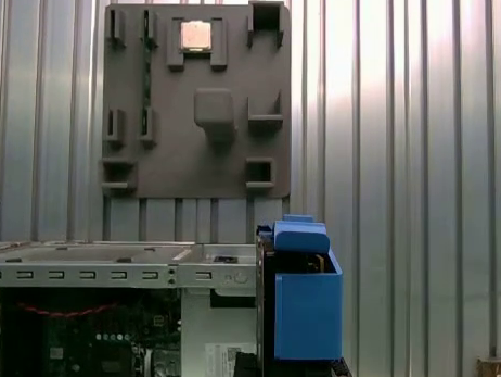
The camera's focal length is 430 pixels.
From the camera, how far is the grey parts tray located at (196, 75)? Roughly is fine.
19 inches

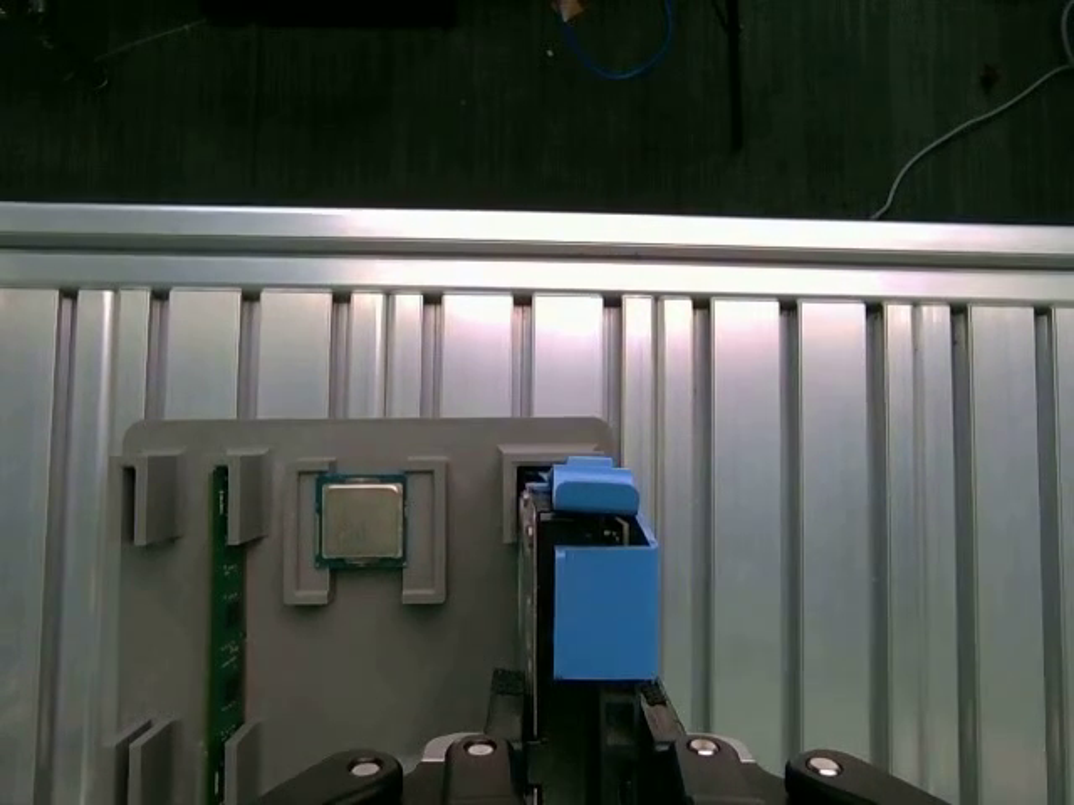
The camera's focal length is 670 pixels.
From the camera, how far is the grey parts tray? Roughly is fine.
11 inches

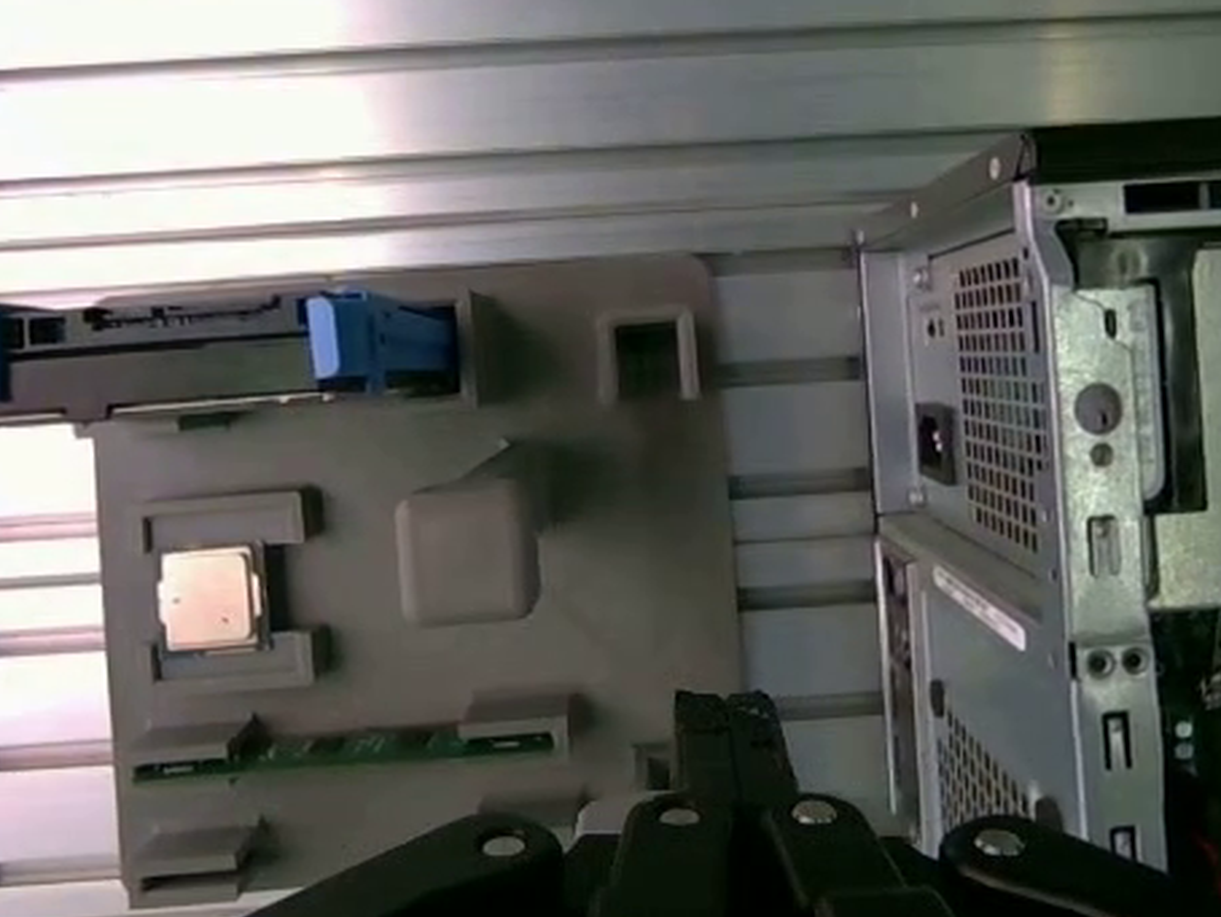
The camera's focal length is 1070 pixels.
From the camera, how far is the processor chip located at (208, 590)? Roughly is fine.
14 inches

